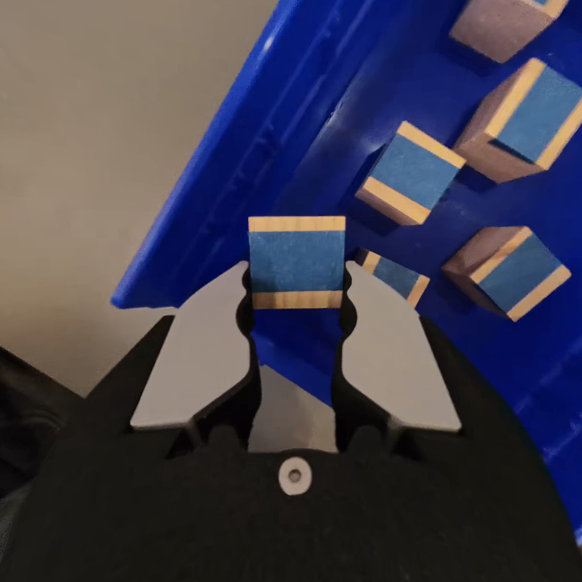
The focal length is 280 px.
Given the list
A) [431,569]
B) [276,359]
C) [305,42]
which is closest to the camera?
[431,569]

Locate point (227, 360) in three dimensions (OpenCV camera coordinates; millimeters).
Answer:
(-18, 19, 77)

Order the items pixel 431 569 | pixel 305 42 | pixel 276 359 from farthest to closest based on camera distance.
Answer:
pixel 276 359
pixel 305 42
pixel 431 569

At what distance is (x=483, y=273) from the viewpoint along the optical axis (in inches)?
6.00

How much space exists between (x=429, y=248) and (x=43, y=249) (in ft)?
0.94

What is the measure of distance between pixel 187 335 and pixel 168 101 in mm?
183

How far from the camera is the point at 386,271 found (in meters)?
0.16

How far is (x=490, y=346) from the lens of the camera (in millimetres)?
193

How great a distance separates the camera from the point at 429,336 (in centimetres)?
8.4

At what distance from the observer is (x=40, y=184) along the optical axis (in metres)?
0.21

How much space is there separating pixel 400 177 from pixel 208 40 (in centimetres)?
15.5

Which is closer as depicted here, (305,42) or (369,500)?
(369,500)

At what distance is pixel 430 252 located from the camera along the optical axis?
190 millimetres

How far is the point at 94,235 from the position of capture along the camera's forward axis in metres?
0.21

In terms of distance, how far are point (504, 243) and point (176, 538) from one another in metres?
0.18

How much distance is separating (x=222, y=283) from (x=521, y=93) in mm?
173

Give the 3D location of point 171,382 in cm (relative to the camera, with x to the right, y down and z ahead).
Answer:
(-3.0, 2.3, 7.2)

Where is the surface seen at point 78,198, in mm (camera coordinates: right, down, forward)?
(-156, -68, 206)

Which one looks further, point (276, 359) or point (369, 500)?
point (276, 359)

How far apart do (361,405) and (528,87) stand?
17.6 cm

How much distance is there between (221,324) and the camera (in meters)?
0.09

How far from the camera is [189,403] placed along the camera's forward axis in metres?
0.07

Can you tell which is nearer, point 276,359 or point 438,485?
point 438,485
